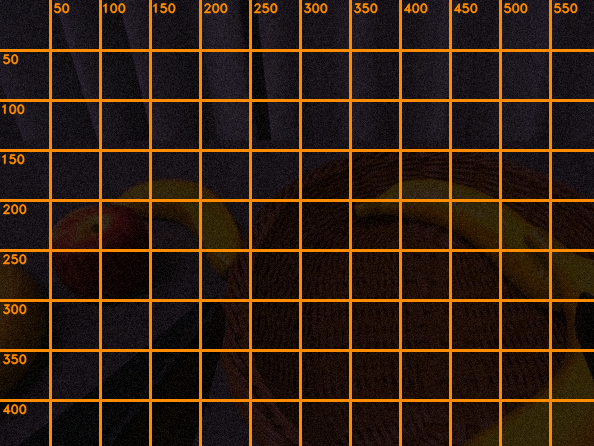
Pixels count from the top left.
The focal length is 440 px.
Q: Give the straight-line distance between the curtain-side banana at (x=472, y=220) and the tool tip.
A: About 0.272 m
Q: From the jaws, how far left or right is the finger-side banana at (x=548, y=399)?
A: 0.082 m right
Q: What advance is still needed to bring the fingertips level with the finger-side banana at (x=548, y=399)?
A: About 0.053 m
